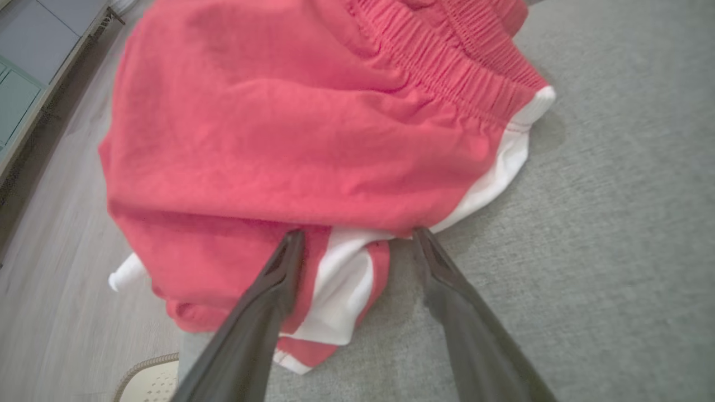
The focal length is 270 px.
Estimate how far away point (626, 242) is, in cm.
9.0
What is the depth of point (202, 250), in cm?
10.7
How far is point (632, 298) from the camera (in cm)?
8.3
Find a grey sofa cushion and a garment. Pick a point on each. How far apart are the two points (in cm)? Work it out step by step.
Grey sofa cushion: pixel (603, 234), depth ≈ 9.4 cm
Garment: pixel (291, 123), depth ≈ 9.6 cm
Gap in the image plane ≈ 11.8 cm
Depth gap = 9.6 − 9.4 = 0.2 cm
Total distance = √(gap in the image plane² + depth gap²) = √(11.8² + 0.2²) = 11.8 cm
